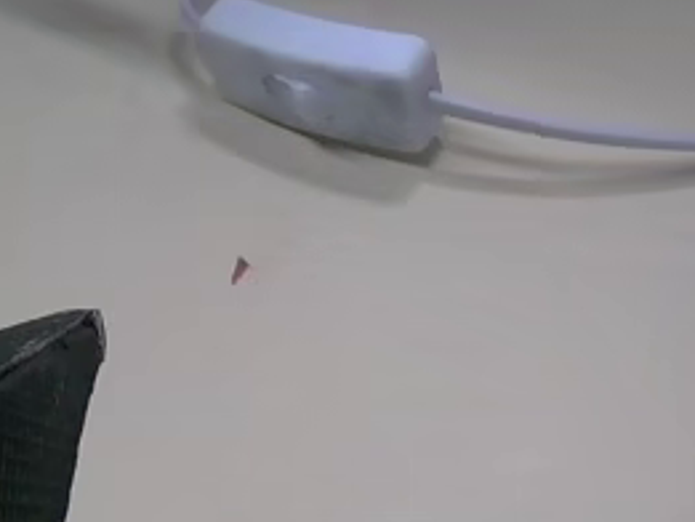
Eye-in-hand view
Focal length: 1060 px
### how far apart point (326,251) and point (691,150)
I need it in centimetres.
About 8.9 cm apart.

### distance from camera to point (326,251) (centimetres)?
Estimated at 23.6 cm.

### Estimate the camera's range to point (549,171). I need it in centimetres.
The camera is 24.6 cm from point (549,171).

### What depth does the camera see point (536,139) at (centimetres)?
The depth is 25.3 cm.

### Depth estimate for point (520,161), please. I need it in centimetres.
Maybe 24.9 cm.

